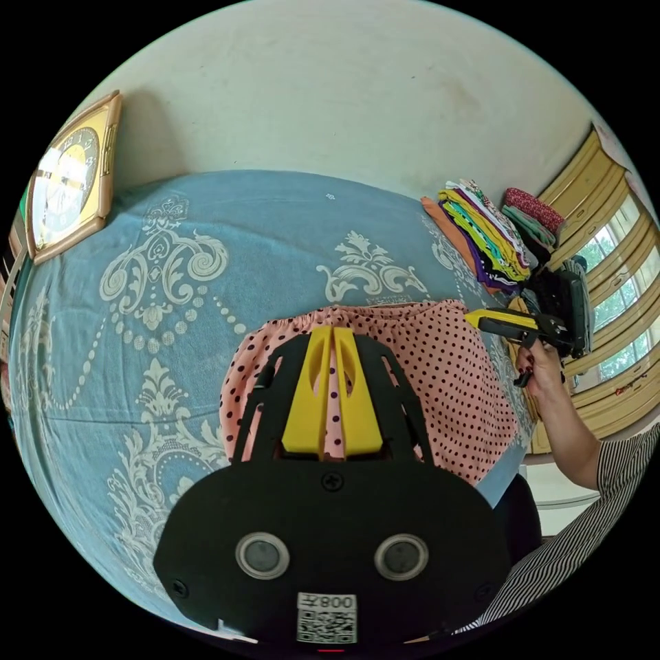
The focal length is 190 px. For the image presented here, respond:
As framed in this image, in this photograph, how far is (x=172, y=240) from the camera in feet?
0.858

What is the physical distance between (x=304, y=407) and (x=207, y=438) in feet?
0.681

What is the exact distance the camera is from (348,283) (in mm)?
351

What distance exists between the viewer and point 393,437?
63mm

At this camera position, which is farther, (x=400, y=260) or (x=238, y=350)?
(x=400, y=260)

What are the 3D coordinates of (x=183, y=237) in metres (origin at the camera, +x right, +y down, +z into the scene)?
(-0.280, -0.186, 0.272)

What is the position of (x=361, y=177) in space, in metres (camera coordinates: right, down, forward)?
(0.104, -0.557, 0.537)

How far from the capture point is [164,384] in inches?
7.50

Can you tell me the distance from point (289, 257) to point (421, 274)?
0.332 metres

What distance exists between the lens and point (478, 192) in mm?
470

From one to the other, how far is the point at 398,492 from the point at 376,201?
0.695 m

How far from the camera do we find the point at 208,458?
0.179 metres

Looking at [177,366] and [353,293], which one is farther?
[353,293]

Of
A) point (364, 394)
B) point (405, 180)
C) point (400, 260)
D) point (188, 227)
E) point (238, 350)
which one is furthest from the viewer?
point (405, 180)

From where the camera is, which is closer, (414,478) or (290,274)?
(414,478)

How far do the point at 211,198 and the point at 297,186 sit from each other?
0.225 meters

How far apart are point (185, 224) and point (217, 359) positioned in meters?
0.295

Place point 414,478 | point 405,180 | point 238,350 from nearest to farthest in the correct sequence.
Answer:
1. point 414,478
2. point 238,350
3. point 405,180

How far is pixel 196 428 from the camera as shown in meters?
0.188

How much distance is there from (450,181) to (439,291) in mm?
546

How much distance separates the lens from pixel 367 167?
0.507m

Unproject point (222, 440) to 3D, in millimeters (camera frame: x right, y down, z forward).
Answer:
(-135, 128, 195)

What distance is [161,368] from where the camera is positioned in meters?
0.196
